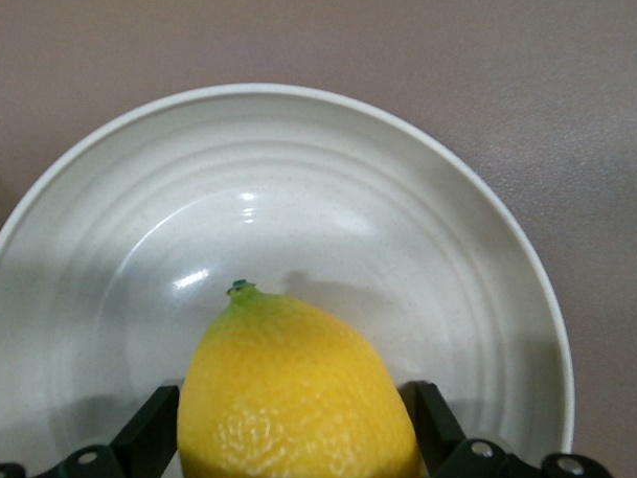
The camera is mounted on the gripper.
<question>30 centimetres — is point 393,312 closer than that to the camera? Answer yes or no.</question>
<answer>Yes.</answer>
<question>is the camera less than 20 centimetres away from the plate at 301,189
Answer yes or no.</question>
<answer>Yes.</answer>
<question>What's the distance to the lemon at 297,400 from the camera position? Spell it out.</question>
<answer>Nine centimetres.</answer>
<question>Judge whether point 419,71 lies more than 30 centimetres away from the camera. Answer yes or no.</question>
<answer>No.</answer>
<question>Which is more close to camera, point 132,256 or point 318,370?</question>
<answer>Point 318,370.</answer>
